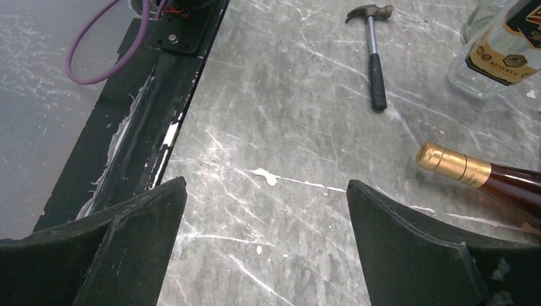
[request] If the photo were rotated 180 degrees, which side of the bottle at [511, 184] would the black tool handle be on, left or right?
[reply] Right
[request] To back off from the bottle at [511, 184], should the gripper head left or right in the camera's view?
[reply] Left
